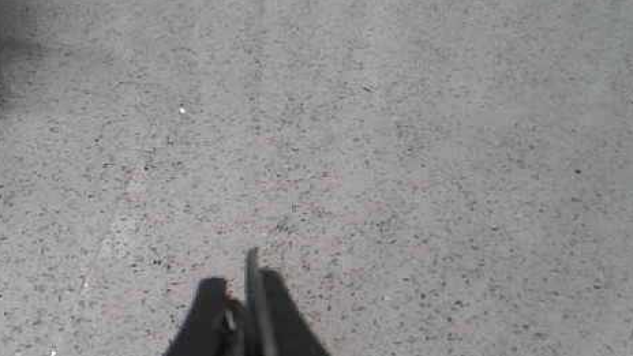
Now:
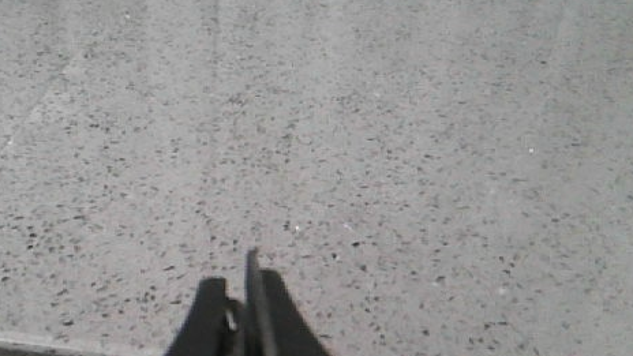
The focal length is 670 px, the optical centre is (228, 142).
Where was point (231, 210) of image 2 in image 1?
out of view
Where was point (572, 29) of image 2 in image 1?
[612, 119]
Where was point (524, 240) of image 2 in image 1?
out of view
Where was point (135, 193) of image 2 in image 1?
hidden
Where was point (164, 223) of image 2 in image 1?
out of view
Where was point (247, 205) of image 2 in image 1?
out of view
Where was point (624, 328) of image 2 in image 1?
out of view
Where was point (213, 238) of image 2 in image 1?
out of view
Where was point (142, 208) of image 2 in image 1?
out of view
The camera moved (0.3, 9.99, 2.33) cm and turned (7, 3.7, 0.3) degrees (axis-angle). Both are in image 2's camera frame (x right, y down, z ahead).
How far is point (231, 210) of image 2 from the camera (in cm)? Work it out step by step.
Match in image 1: out of view, so can't triangulate
Depth by eye ≈ 23.4 cm
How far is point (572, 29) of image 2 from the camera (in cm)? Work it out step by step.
Match in image 1: (612, 119)
Lens distortion: small
Without the rotation = (612, 119) rotated by (-7, -3.7, -0.3) degrees = (558, 199)
Disparity in y = 199 − 29 = 170 px
Pixels from centre = 199 − 142 = 57 px
Depth = (focal length × move down − pixels from centre × move ahead) / disparity = (670 × 9.99 − 57 × 2.33) / 170 = (6693.3 − 132.81) / 170 = 6560.49 / 170 = 38.6 cm
